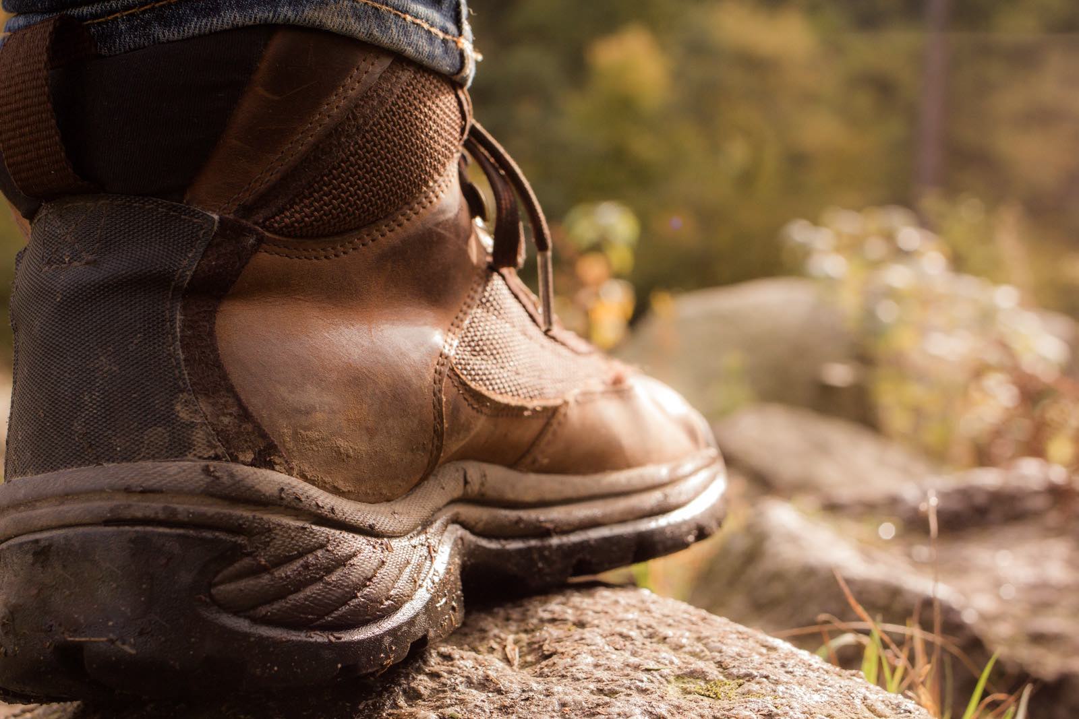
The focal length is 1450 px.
**How wide is the worn leather upper, for grasping purposes?**
around 4 in

**Is the width of the boot ankle padding @ (332, 138) above 4 in? Write 1 for yes and 0 for no.**
0

**Estimate the distance from the camera to the dark brown shoelace.**
around 17 in

**Which one is more in the foreground, the rock @ (754, 348) or the boot toe cap?**
the boot toe cap

**From where this photo was taken, how far away is the worn leather upper?**
around 15 in

